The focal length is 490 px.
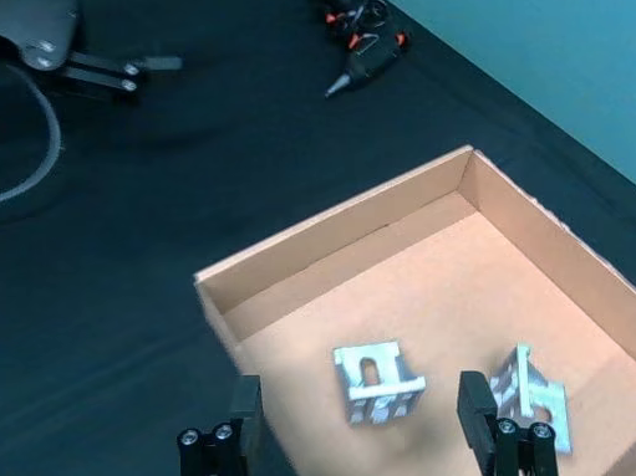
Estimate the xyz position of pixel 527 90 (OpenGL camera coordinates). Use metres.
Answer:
(0.326, 0.231, -0.748)

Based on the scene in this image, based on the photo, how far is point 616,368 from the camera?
283mm

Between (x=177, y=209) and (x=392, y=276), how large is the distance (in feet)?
0.490

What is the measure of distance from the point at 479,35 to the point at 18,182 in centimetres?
71.1

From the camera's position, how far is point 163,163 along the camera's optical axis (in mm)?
354

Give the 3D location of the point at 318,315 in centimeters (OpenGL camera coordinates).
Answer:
(0.0, -4.5, -28.9)

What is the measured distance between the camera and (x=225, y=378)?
264 millimetres

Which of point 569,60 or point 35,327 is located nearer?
point 35,327

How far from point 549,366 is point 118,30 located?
447mm

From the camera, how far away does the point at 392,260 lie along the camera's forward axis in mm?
316

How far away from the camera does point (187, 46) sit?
440mm

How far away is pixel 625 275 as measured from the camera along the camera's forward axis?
1.065 feet

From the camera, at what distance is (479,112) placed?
415 mm

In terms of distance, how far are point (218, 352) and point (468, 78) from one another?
13.09 inches

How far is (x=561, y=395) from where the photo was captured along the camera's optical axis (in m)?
0.263

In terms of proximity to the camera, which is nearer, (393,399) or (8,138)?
(393,399)

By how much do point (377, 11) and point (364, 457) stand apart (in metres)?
0.359

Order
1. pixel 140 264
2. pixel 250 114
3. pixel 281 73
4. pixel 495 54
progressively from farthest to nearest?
pixel 495 54
pixel 281 73
pixel 250 114
pixel 140 264

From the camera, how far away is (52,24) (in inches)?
10.15

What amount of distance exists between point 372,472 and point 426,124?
10.65 inches

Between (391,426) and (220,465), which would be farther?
(391,426)

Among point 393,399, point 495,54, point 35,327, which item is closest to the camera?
point 393,399

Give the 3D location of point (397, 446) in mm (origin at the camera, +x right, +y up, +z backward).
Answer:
(40, -105, -248)
